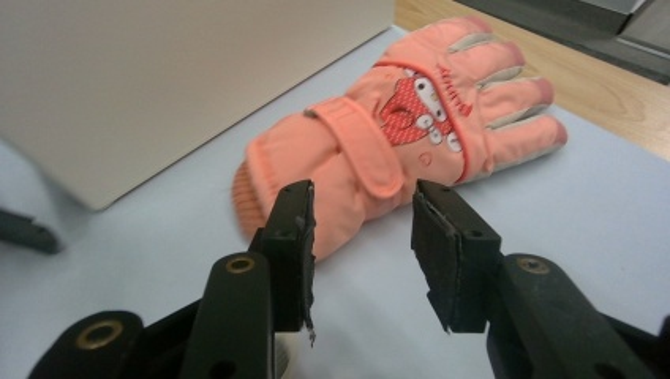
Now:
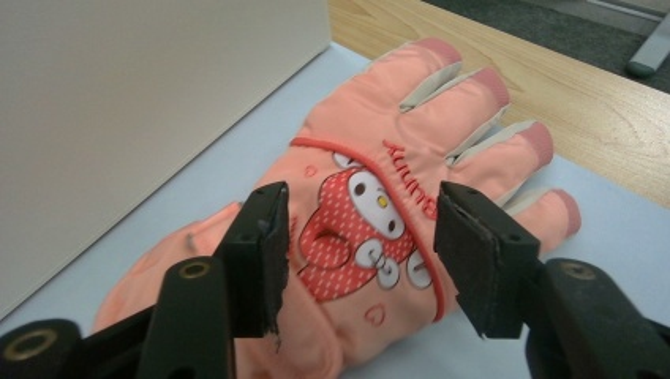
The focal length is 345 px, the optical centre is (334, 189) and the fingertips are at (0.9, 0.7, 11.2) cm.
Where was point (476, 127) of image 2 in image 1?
[498, 69]
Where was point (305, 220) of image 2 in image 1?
[385, 101]
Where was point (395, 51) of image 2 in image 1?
[446, 19]
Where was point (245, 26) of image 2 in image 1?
out of view
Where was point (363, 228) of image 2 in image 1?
[422, 108]
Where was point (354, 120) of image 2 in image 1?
[418, 52]
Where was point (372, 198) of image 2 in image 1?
[428, 93]
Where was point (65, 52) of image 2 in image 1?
out of view
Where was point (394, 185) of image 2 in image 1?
[442, 91]
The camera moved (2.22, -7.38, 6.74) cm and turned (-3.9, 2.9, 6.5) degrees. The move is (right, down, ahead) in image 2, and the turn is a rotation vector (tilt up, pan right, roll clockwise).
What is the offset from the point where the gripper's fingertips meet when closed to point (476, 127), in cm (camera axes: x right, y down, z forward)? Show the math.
In image 1: (498, 69)
Lens distortion: small
With the camera's turn undone = (498, 69) rotated by (3.9, -2.9, -6.5) degrees = (465, 28)
Shift in y = 28 − 127 = -99 px
Pixels from centre = 28 − 189 = -161 px
Depth = (focal length × move down − pixels from centre × move ahead) / shift = (345 × (-7.38) − (-161) × 6.74) / (-99) = (-2546.1 − (-1085.14)) / (-99) = -1460.96 / (-99) = 14.8 cm
Right of the camera = (x − centre x) × depth / focal length = (476 − 334) × 14.8 / 345 = 6.1 cm
Down from the camera = (y − centre y) × depth / focal length = (127 − 189) × 14.8 / 345 = -2.7 cm
From the fingertips = (right, down, depth) − fingertips = (6.1, -2.7, 14.8) − (0.9, 0.7, 11.2) = (5.2, -3.4, 3.6) cm
Would closing now pinch that exact spot? no
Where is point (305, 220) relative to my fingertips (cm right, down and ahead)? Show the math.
In image 1: (385, 101)
Lens distortion: small
With the camera's turn undone = (385, 101) rotated by (3.9, -2.9, -6.5) degrees = (356, 72)
Shift in y = 72 − 220 = -148 px
Pixels from centre = 72 − 189 = -117 px
Depth = (focal length × move down − pixels from centre × move ahead) / shift = (345 × (-7.38) − (-117) × 6.74) / (-148) = (-2546.1 − (-788.58)) / (-148) = -1757.52 / (-148) = 11.9 cm
Right of the camera = (x − centre x) × depth / focal length = (305 − 334) × 11.9 / 345 = -1.0 cm
Down from the camera = (y − centre y) × depth / focal length = (220 − 189) × 11.9 / 345 = 1.1 cm
From the fingertips = (right, down, depth) − fingertips = (-1.0, 1.1, 11.9) − (0.9, 0.7, 11.2) = (-1.9, 0.4, 0.7) cm
Would closing now pinch that exact spot? maybe
